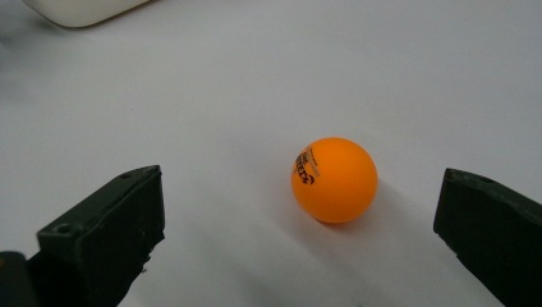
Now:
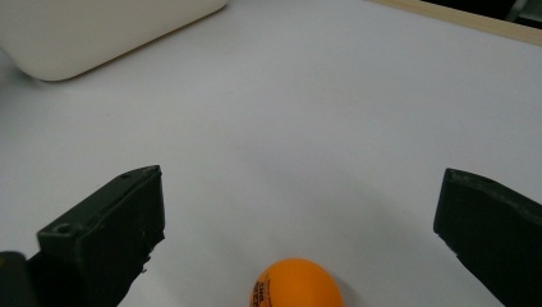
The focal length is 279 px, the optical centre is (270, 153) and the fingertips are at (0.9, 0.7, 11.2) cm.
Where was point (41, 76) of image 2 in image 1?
[64, 22]
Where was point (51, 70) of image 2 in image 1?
[73, 17]
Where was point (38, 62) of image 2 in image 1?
[61, 8]
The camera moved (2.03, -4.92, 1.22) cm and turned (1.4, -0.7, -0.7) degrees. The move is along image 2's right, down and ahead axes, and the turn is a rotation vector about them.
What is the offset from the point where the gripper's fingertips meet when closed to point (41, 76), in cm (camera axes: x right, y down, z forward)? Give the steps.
In image 1: (64, 22)
Lens distortion: small
Corrected for the turn = (64, 22) rotated by (-1.4, 0.7, 0.7) degrees = (73, 29)
Shift in y = 29 - 76 = -47 px
Pixels from centre = 29 - 153 = -124 px
Depth = (focal length × move down - pixels from centre × move ahead) / shift = (279 × (-4.92) - (-124) × 1.22) / (-47) = (-1372.68 - (-151.28)) / (-47) = -1221.4 / (-47) = 26.0 cm
Right of the camera ≈ -21.6 cm
Down from the camera ≈ -7.3 cm
From the fingertips = (right, down, depth) - fingertips = (-21.6, -7.3, 26.0) - (0.9, 0.7, 11.2) = (-22.5, -8.0, 14.8) cm
Between the fingers? no
